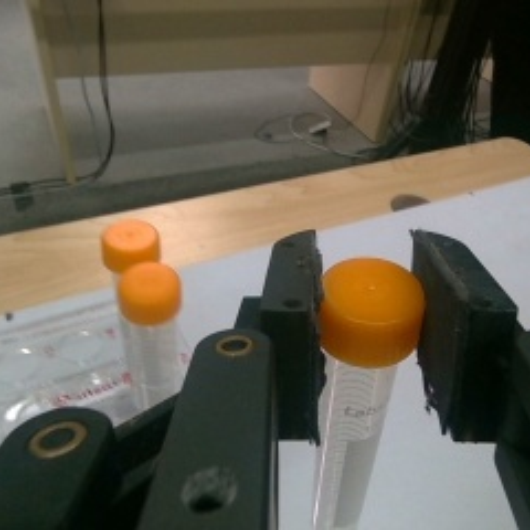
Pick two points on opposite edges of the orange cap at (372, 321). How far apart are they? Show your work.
Physical size ≈ 2.1 cm
Opposite edges: (372, 259), (372, 367)
Size in the image = 367 - 259 = 108 px
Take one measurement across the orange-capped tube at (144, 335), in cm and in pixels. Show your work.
Physical size ≈ 2.2 cm
Opposite edges: (121, 338), (180, 333)
Size in the image = sqrt((180 - 121)^2 + (338 - 333)^2) = 59 px
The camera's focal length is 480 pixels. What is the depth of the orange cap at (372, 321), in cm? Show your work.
Distance from the camera = focal length * physical size / size in the image = 480 * 2.1 / 108 = 9.3 cm
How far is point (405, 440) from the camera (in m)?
0.265
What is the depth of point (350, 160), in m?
1.856
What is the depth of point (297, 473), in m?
0.242
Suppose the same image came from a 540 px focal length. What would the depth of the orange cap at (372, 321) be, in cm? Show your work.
Distance from the camera = focal length * physical size / size in the image = 540 * 2.1 / 108 = 10.5 cm
